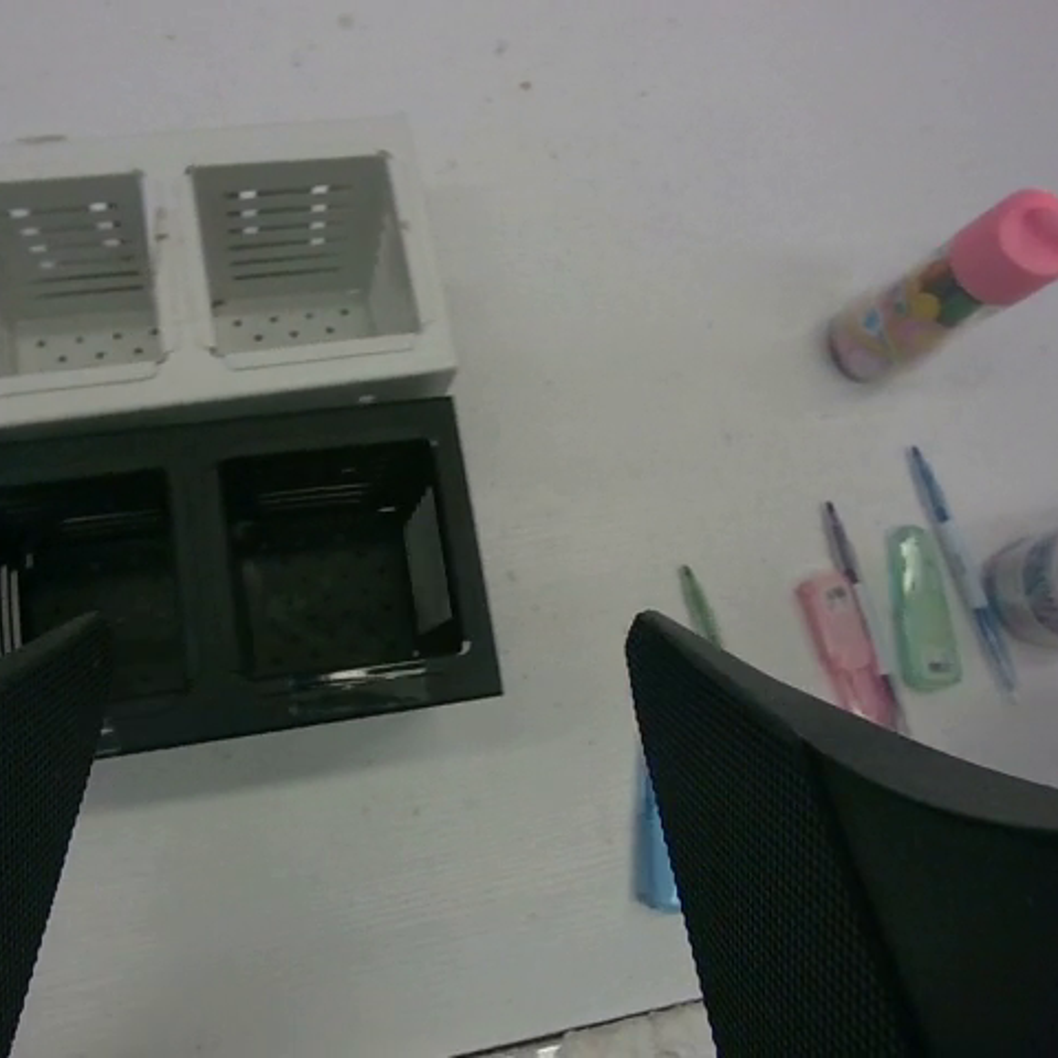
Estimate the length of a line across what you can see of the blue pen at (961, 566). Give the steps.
Real size ≈ 14.4 cm
Endpoints: (911, 446), (1016, 696)
Size in pixels = √((1016 − 911)² + (696 − 446)²) = 271 px
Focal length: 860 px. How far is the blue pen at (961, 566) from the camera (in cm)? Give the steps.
Distance = focal length × real size ÷ size in pixels = 860 × 14.4 ÷ 271 = 45.7 cm
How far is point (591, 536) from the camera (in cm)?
44.1
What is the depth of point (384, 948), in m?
0.387
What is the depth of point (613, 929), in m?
0.402
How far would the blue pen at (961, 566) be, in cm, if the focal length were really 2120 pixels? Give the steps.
Distance = focal length × real size ÷ size in pixels = 2120 × 14.4 ÷ 271 = 112.6 cm
